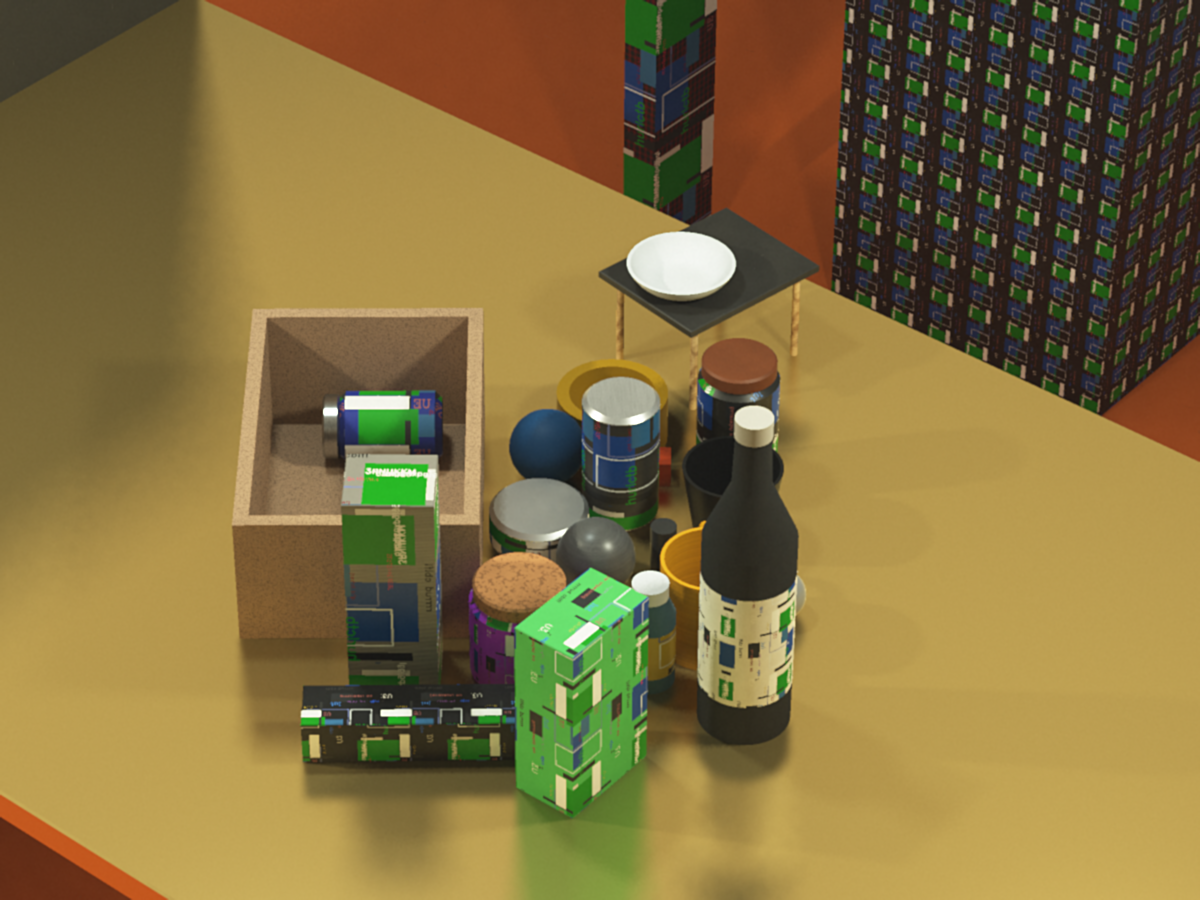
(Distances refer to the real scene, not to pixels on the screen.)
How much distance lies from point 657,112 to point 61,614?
172.6 centimetres

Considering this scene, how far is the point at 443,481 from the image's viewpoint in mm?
3432

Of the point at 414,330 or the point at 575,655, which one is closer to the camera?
the point at 575,655

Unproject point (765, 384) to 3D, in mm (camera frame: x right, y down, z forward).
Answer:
(140, -55, 3345)

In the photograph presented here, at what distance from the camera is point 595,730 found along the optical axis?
307.1 centimetres

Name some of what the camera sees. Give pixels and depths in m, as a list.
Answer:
- bowl (681, 265): 3.520 m
- jar (382, 423): 3.412 m

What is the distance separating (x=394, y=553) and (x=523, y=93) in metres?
2.311

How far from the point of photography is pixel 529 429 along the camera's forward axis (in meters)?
3.396

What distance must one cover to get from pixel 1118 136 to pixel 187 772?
177.9 cm

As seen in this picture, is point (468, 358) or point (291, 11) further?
point (291, 11)

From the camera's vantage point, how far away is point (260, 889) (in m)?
3.035

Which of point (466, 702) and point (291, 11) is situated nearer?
point (466, 702)

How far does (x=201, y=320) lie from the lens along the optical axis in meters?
3.624

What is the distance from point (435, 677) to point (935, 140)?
1.716 meters

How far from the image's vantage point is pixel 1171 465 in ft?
11.351

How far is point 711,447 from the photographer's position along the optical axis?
3354 mm

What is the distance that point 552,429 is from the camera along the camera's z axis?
3392 mm

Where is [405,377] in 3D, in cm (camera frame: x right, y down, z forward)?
(-17.1, -6.4, 346.5)
